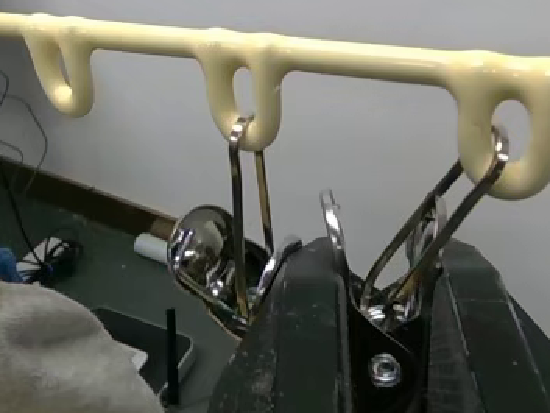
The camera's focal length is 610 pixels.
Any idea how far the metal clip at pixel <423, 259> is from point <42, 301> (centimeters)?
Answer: It's about 12.6 cm.
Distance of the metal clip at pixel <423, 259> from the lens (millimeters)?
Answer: Somewhere near 85 mm.
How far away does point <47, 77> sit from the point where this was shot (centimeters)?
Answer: It's roughly 11.6 cm from the lens.
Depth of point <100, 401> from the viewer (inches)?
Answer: Around 7.2 in.
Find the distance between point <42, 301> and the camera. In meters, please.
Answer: It's roughly 0.176 m from the lens.
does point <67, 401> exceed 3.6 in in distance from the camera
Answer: Yes
